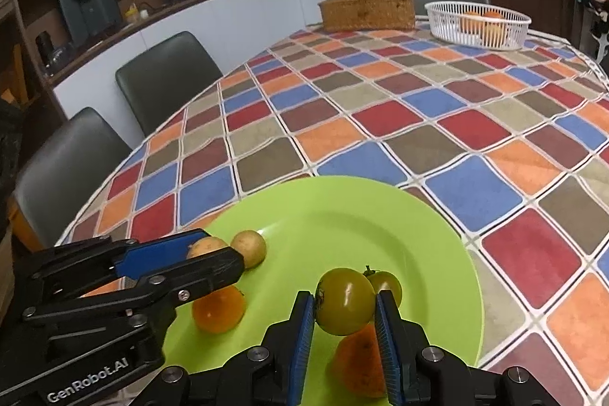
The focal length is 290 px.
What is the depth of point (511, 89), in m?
0.354
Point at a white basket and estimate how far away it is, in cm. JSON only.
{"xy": [453, 21], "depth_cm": 47.8}
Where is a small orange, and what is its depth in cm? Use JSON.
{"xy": [217, 311], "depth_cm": 16.6}
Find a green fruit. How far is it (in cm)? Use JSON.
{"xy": [346, 299], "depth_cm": 11.0}
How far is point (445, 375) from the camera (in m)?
0.067
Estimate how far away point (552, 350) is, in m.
0.137
